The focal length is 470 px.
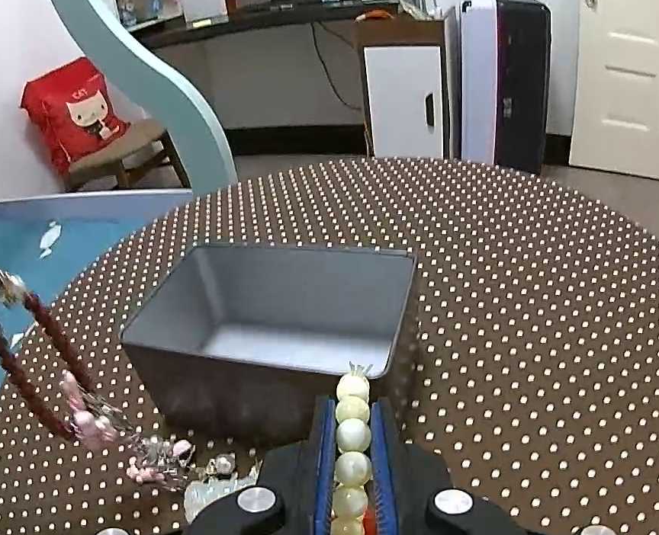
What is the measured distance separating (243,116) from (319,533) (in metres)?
2.60

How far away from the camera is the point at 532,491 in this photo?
7.80 inches

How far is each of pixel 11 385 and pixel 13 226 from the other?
45.37 inches

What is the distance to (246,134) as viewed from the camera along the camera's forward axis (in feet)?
8.27

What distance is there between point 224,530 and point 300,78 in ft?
7.88

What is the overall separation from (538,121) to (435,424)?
1.66 metres

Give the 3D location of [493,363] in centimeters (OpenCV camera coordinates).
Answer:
(9.9, 5.8, 27.0)

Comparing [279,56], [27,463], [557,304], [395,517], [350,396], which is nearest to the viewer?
[395,517]

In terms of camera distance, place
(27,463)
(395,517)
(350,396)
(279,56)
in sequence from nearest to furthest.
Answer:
1. (395,517)
2. (350,396)
3. (27,463)
4. (279,56)

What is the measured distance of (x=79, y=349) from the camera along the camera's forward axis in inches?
13.05

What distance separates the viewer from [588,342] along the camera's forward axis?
0.27 m

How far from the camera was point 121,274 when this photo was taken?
1.341 feet

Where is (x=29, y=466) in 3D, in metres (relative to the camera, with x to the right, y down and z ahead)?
(-0.199, 0.126, 0.242)

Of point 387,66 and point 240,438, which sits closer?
point 240,438

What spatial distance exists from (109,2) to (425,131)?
4.821 ft

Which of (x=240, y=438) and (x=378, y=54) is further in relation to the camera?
(x=378, y=54)

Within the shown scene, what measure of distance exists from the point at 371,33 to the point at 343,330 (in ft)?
4.64

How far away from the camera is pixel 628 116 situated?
1.72 m

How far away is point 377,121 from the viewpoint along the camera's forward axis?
1640 millimetres

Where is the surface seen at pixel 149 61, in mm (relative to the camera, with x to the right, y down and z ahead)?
(-344, -395, 791)

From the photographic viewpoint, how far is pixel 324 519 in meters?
0.08

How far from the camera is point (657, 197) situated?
1.71 metres

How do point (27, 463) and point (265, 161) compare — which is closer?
point (27, 463)
